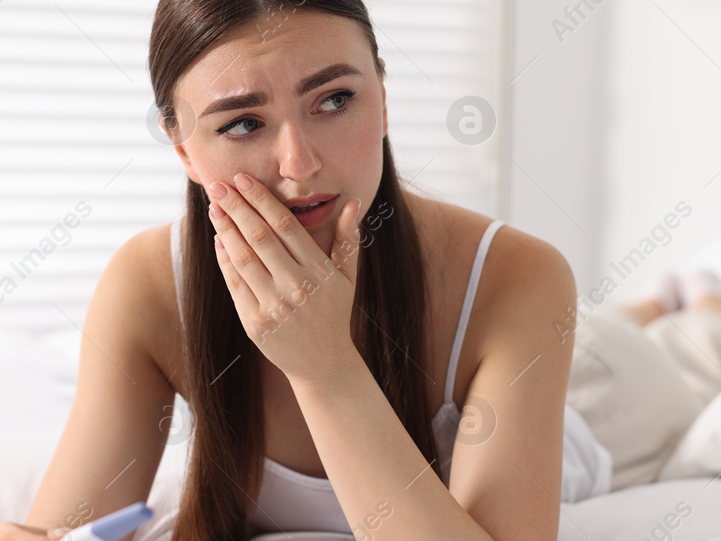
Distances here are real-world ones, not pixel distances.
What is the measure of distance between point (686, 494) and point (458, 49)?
6.69ft

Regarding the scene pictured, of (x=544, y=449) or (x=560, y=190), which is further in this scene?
(x=560, y=190)

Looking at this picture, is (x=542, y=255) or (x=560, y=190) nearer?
(x=542, y=255)

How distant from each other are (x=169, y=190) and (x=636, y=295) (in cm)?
138

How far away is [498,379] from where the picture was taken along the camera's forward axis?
914 mm

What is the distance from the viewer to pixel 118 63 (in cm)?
257

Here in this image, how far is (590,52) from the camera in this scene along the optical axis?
298 centimetres

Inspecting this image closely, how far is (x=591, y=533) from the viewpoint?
1021 mm

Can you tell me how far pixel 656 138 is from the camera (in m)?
2.82

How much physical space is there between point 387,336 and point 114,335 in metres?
0.28

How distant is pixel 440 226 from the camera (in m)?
1.06

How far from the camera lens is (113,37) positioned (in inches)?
100

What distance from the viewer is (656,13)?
280 centimetres

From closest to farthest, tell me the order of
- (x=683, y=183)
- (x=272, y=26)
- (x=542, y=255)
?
(x=272, y=26)
(x=542, y=255)
(x=683, y=183)

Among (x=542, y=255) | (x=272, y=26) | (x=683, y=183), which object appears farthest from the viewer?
(x=683, y=183)

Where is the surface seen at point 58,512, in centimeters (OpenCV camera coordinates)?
(-29, 23, 92)

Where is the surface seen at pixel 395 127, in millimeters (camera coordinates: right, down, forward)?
(103, -422, 2866)

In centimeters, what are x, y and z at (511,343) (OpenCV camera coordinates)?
(14, 7, 93)

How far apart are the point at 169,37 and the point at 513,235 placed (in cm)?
40

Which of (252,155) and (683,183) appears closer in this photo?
(252,155)

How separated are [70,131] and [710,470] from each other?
1879 mm

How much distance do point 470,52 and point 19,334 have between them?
168cm

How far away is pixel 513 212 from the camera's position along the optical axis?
302 cm
